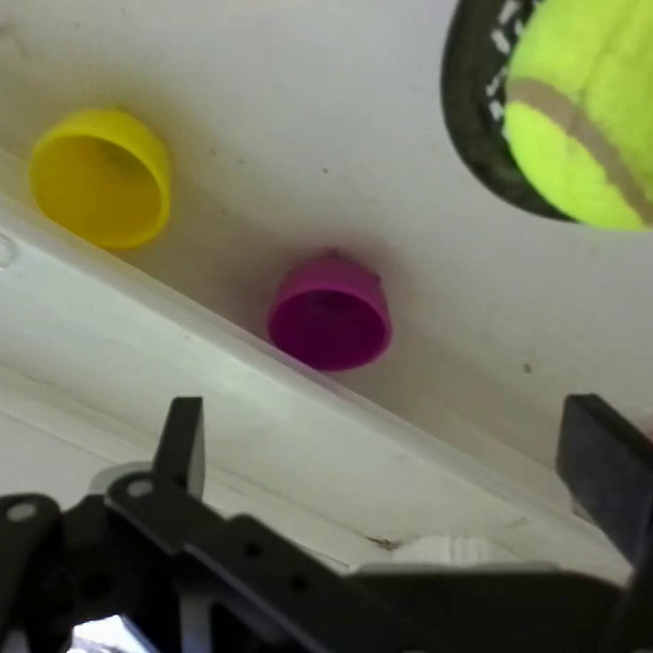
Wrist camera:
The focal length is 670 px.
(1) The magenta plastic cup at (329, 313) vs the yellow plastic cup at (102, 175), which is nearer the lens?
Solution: the yellow plastic cup
